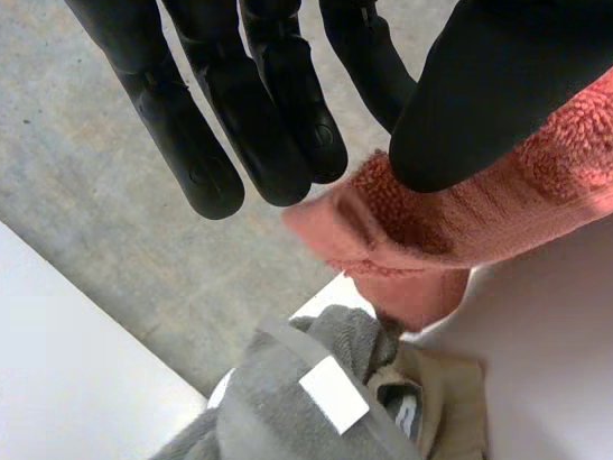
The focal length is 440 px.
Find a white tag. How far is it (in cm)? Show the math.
Pixel: (326, 383)
Edge pixels: (313, 367), (355, 421)
Apparent size = √((355 − 313)² + (421 − 367)²) = 68 px
Real size ≈ 4.5 cm
Distance from the camera = focal length × real size ÷ apparent size = 440 × 4.5 ÷ 68 = 29.1 cm
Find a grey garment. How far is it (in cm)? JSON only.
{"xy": [267, 428], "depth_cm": 30.2}
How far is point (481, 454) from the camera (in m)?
0.30
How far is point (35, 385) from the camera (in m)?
0.50
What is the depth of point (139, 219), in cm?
64.9
